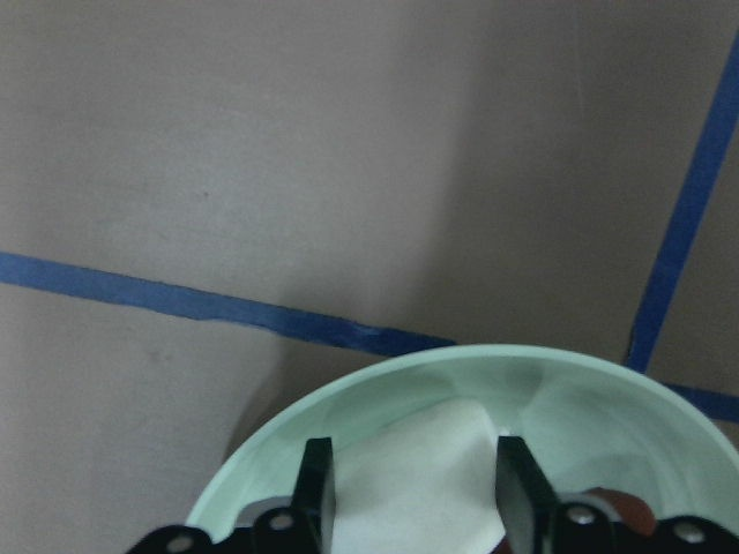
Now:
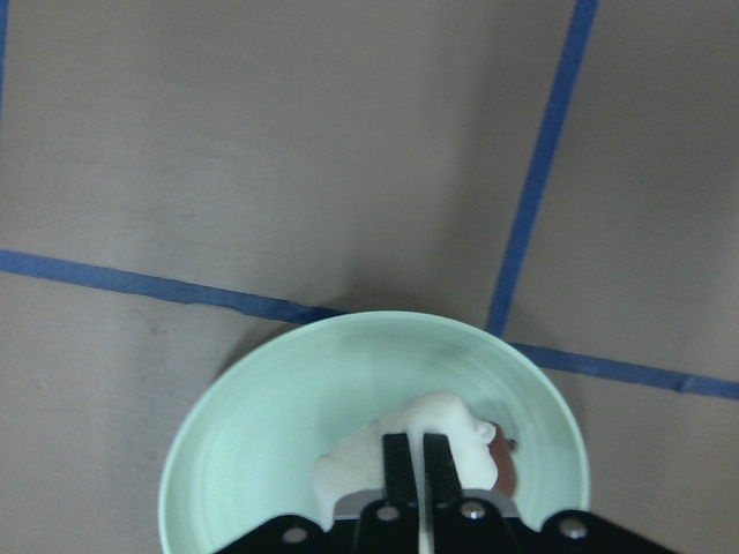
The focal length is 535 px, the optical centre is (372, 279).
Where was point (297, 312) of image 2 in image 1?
[357, 334]
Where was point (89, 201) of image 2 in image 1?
[58, 171]
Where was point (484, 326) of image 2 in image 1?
[624, 358]
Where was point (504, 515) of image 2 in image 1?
on the gripper
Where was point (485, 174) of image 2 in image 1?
[642, 136]
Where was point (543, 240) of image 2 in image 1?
[718, 236]
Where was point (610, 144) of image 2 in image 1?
out of view
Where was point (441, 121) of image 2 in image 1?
[583, 54]
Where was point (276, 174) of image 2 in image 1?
[331, 134]
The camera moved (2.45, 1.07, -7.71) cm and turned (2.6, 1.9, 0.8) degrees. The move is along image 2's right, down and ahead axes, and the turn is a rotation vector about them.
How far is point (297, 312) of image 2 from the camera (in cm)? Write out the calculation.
Match in image 1: (357, 334)
Lens distortion: small
Corrected for the turn = (357, 334) rotated by (-2.6, -1.9, -0.8) degrees = (340, 359)
Parallax in y = 359 - 312 = 47 px
Pixels from centre = 359 - 279 = 80 px
Depth = (focal length * move down - pixels from centre * move ahead) / parallax = (535 * 1.07 - 80 * (-7.71)) / 47 = (572.45 - (-616.8)) / 47 = 1189.25 / 47 = 25.3 cm
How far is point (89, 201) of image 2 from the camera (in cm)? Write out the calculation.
Match in image 1: (58, 171)
Lens distortion: small
Corrected for the turn = (58, 171) rotated by (-2.6, -1.9, -0.8) degrees = (35, 199)
Parallax in x = 35 - 89 = -54 px
Pixels from centre = 35 - 372 = -337 px
Depth = (focal length * move right - pixels from centre * move ahead) / parallax = (535 * 2.45 - (-337) * (-7.71)) / (-54) = (1310.75 - 2598.27) / (-54) = -1287.52 / (-54) = 23.8 cm
